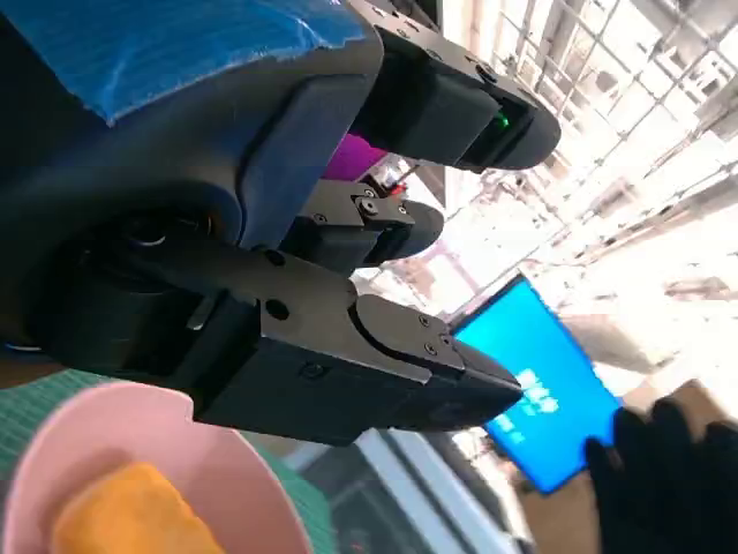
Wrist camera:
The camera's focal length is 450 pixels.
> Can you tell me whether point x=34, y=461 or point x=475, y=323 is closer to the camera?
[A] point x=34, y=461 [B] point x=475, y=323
A
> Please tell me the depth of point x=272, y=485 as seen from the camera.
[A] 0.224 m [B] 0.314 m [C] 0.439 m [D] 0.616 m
B
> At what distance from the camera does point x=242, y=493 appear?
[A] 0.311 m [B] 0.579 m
A
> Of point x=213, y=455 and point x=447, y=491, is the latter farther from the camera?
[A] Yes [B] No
A
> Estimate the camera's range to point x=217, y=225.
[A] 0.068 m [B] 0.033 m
A
